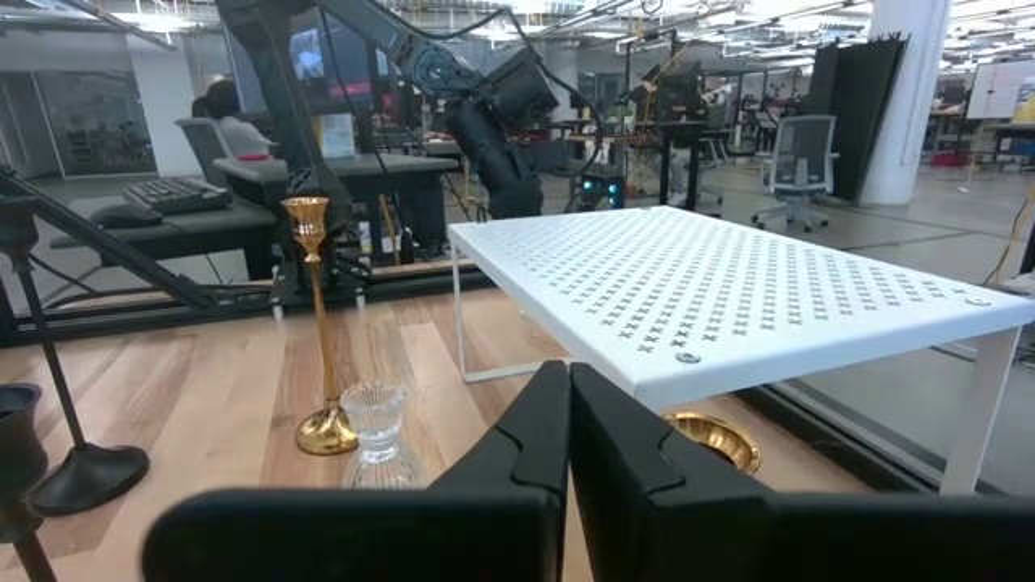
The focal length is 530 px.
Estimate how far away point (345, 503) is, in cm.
3.5
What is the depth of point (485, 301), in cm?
72.3
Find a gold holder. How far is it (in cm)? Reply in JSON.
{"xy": [325, 437], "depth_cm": 41.2}
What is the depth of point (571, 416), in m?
0.085
